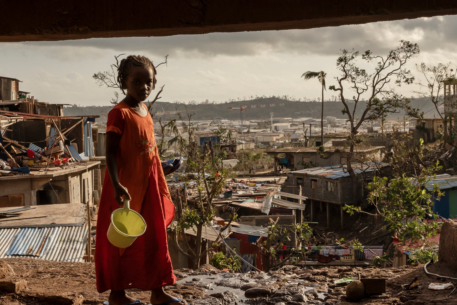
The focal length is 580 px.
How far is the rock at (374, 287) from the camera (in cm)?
428.9
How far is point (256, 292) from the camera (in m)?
4.34
